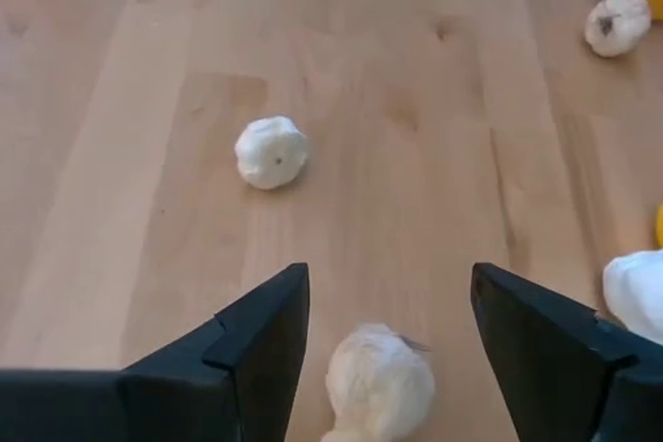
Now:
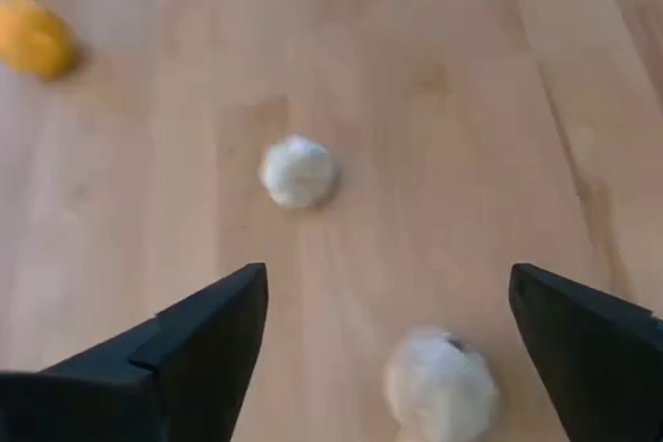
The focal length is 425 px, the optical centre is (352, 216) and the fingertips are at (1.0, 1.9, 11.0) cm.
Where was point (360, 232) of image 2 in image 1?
[316, 225]
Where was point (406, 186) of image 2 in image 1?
[366, 195]
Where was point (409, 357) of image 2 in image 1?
[365, 345]
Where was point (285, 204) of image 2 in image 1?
[251, 180]
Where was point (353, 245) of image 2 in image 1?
[307, 236]
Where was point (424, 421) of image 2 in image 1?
[373, 406]
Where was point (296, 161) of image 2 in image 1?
[280, 139]
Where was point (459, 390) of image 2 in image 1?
[410, 381]
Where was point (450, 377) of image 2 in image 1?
[404, 367]
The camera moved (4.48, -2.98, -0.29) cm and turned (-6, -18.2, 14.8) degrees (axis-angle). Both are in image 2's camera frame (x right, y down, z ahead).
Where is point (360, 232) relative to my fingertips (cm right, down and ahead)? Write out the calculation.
Match in image 1: (316, 225)
Lens distortion: small
Without the rotation = (316, 225) rotated by (6, 18.2, -14.8) degrees = (449, 172)
Parallax in x = 449 - 360 = 89 px
Pixels from centre = 449 - 352 = 97 px
Depth = (focal length × move right - pixels from centre × move ahead) / parallax = (425 × 4.48 - 97 × (-0.29)) / 89 = (1904 - (-28.13)) / 89 = 1932.13 / 89 = 21.7 cm
Right of the camera = (x - centre x) × depth / focal length = (360 - 352) × 21.7 / 425 = 0.4 cm
Down from the camera = (y - centre y) × depth / focal length = (232 - 216) × 21.7 / 425 = 0.8 cm
From the fingertips = (right, down, depth) - fingertips = (0.4, 0.8, 21.7) - (1.0, 1.9, 11.0) = (-0.6, -1.1, 10.7) cm
Would closing now pinch that exact spot? no
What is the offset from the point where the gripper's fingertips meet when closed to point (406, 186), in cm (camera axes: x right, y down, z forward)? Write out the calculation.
Match in image 1: (366, 195)
Lens distortion: small
Without the rotation = (366, 195) rotated by (6, 18.2, -14.8) degrees = (494, 126)
Parallax in x = 494 - 406 = 88 px
Pixels from centre = 494 - 352 = 142 px
Depth = (focal length × move right - pixels from centre × move ahead) / parallax = (425 × 4.48 - 142 × (-0.29)) / 88 = (1904 - (-41.18)) / 88 = 1945.18 / 88 = 22.1 cm
Right of the camera = (x - centre x) × depth / focal length = (406 - 352) × 22.1 / 425 = 2.8 cm
Down from the camera = (y - centre y) × depth / focal length = (186 - 216) × 22.1 / 425 = -1.6 cm
From the fingertips = (right, down, depth) - fingertips = (2.8, -1.6, 22.1) - (1.0, 1.9, 11.0) = (1.8, -3.5, 11.1) cm
Would closing now pinch that exact spot? no
